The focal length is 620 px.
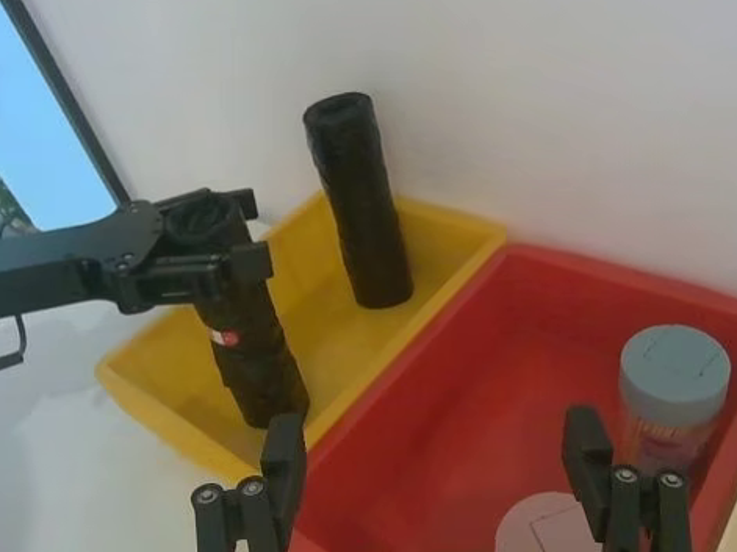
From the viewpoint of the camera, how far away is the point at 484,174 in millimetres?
419

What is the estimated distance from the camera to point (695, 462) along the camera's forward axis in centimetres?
29.9

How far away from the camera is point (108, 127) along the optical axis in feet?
2.44

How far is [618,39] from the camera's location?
30.6 centimetres

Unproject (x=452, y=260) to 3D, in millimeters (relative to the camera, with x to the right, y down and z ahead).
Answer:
(64, -11, 462)

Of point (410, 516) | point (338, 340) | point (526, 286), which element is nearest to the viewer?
point (410, 516)

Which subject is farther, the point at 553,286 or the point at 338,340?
the point at 338,340

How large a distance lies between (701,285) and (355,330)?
240mm

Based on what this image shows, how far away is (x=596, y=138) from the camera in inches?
13.69

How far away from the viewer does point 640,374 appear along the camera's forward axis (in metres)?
0.28

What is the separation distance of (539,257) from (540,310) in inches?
1.59

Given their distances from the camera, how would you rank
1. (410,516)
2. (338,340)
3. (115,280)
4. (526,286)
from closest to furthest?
(115,280) → (410,516) → (526,286) → (338,340)

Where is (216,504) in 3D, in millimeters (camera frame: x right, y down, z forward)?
(-36, 54, 144)

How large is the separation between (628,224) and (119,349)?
13.00 inches

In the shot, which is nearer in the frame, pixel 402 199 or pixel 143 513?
pixel 143 513

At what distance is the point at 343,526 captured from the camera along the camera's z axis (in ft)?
1.08

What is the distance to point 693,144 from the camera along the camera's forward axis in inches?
12.19

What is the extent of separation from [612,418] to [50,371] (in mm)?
432

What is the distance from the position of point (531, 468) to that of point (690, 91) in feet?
0.72

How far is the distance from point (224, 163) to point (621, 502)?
1.788ft

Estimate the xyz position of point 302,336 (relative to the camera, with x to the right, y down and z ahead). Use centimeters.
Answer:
(-5.0, 4.8, 47.7)

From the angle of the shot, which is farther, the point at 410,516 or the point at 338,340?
the point at 338,340

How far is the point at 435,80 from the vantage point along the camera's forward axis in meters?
0.40
